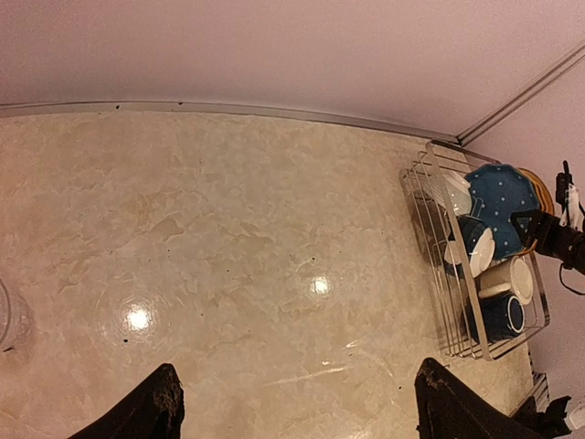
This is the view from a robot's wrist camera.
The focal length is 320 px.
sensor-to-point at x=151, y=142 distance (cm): 42
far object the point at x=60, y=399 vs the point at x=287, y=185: point at x=287, y=185
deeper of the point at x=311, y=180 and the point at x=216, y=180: point at x=311, y=180
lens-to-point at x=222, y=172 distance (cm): 46
